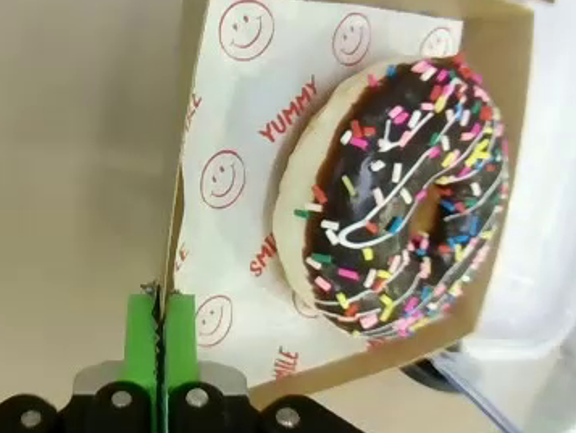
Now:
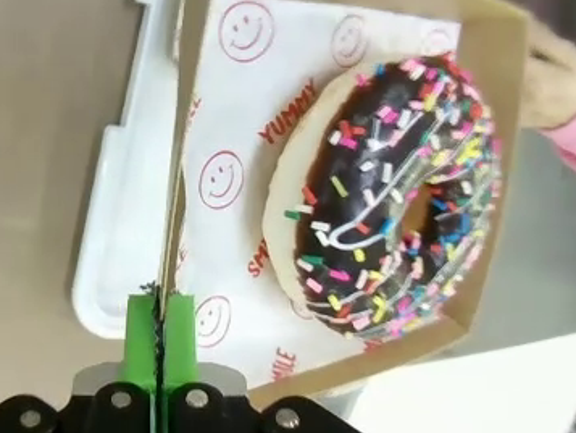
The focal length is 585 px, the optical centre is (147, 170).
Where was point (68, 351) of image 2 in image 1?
hidden
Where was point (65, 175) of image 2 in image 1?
hidden
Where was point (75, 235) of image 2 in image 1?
hidden
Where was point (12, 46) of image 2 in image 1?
out of view
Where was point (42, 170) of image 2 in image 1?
[167, 80]
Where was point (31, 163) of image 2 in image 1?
[150, 69]
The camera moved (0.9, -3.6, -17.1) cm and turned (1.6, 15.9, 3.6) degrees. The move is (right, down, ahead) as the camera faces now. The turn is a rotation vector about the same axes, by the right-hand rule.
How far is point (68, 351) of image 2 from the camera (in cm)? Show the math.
In image 1: hidden, so can't triangulate
Depth by eye ≈ 50.8 cm
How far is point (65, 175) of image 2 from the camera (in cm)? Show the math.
In image 1: hidden, so can't triangulate
Depth by eye ≈ 47.0 cm
